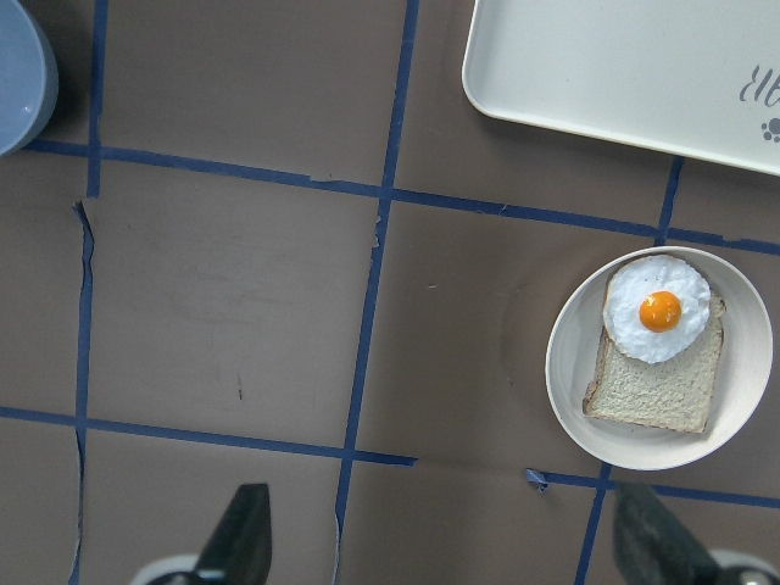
Do you think the egg at (656, 305) is narrow enough for the gripper fingers if they open to 200 mm? (yes/no)
Yes
Is the egg at (656, 305) down or up from the bread at (667, 395) as it appears in the image?
up
answer left or right: which way must the bread at (667, 395) move to be horizontally centred in the image?
left
